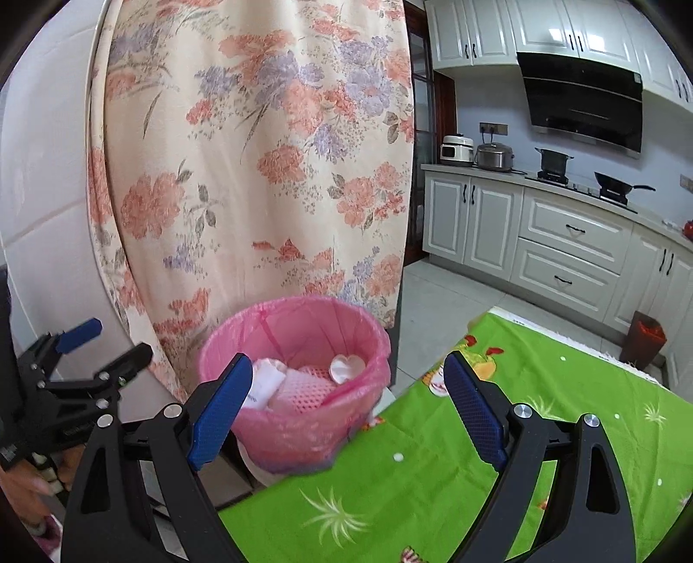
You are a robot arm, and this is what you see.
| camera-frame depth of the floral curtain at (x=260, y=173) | 40.6 cm. |
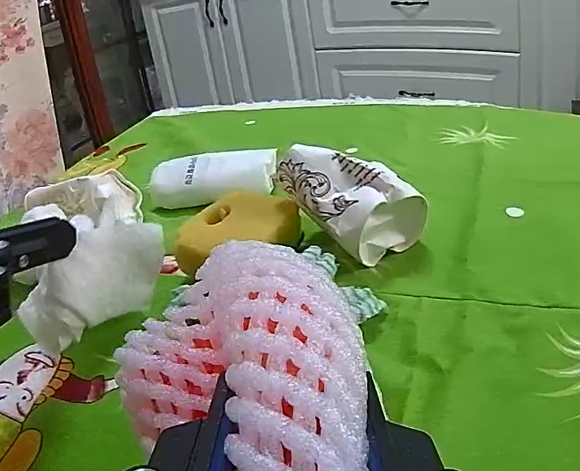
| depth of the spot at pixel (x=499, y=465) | 16.0 cm. |
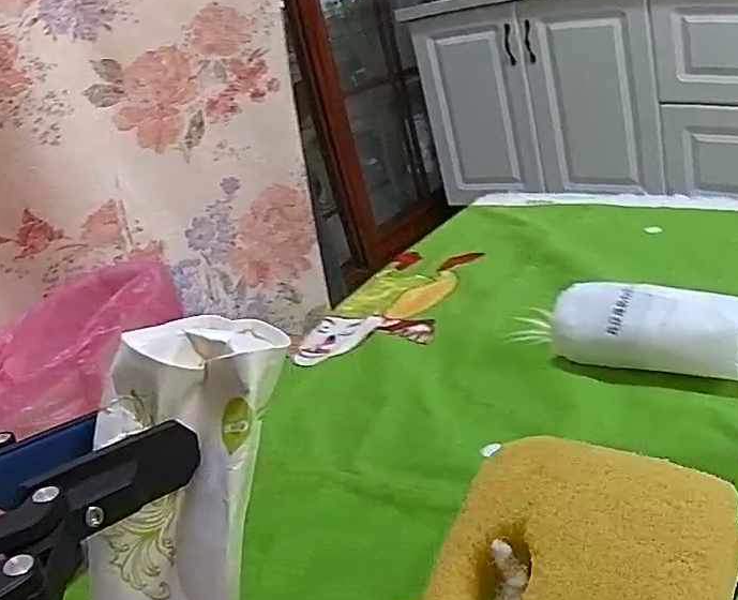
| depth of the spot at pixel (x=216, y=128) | 71.2 cm. |
